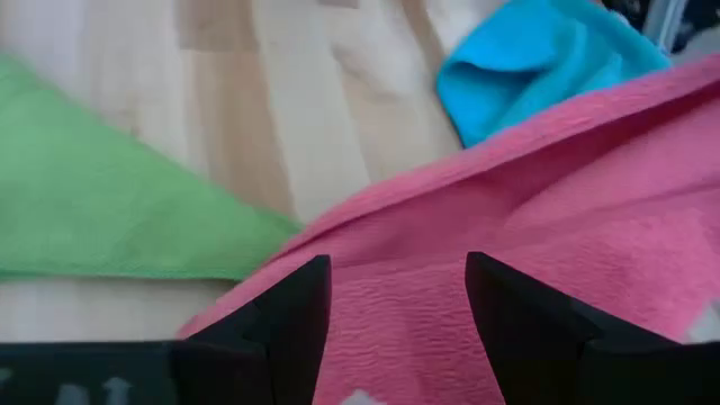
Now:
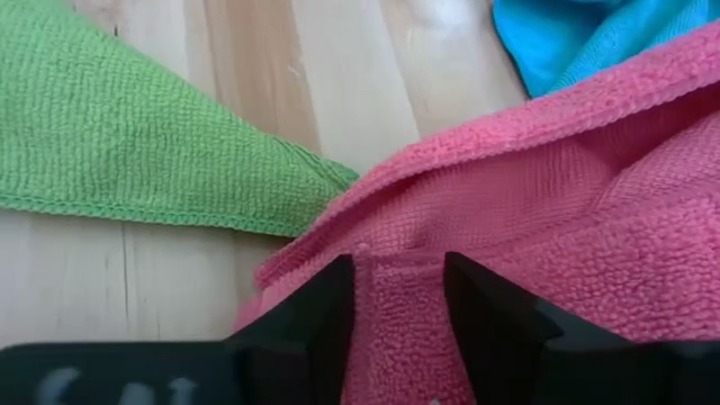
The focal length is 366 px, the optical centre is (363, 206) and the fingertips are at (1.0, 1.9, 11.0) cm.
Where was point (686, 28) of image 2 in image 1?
[596, 87]
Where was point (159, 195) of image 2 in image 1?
[170, 257]
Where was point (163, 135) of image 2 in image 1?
[172, 213]
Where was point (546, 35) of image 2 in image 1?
[481, 101]
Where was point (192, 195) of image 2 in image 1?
[197, 257]
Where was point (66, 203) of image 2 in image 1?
[102, 267]
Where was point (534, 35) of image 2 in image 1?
[472, 101]
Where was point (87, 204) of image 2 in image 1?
[116, 267]
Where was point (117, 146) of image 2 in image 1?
[138, 223]
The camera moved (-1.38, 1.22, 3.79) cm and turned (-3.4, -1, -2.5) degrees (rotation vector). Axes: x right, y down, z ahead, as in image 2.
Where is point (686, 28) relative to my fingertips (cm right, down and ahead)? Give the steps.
In image 1: (596, 87)
Lens distortion: small
With the camera's turn undone = (596, 87) rotated by (3.4, 1, 2.5) degrees = (616, 72)
Shift in x = 616 - 686 = -70 px
Pixels from centre = 616 - 363 = 253 px
Depth = (focal length * move right - pixels from centre * move ahead) / shift = (366 * (-1.38) - 253 * 3.79) / (-70) = (-505.08 - 958.87) / (-70) = -1463.95 / (-70) = 20.9 cm
Right of the camera ~ 18.7 cm
Down from the camera ~ -10.3 cm
Offset = (right, down, depth) - fingertips = (18.7, -10.3, 20.9) - (1.0, 1.9, 11.0) = (17.7, -12.2, 9.9) cm
Between the fingers? no
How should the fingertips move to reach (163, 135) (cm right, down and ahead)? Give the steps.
In image 1: (172, 213)
Lens distortion: small
With the camera's turn undone = (172, 213) rotated by (3.4, 1, 2.5) degrees = (180, 183)
Shift in y = 183 - 135 = 48 px
Pixels from centre = 183 - 206 = -23 px
Depth = (focal length * move down - pixels from centre * move ahead) / shift = (366 * 1.22 - (-23) * 3.79) / 48 = (446.52 - (-87.17)) / 48 = 533.69 / 48 = 11.1 cm
Right of the camera = (x - centre x) * depth / focal length = (163 - 363) * 11.1 / 366 = -6.1 cm
Down from the camera = (y - centre y) * depth / focal length = (135 - 206) * 11.1 / 366 = -2.2 cm
Offset = (right, down, depth) - fingertips = (-6.1, -2.2, 11.1) - (1.0, 1.9, 11.0) = (-7.1, -4.1, 0.1) cm
Between the fingers? no
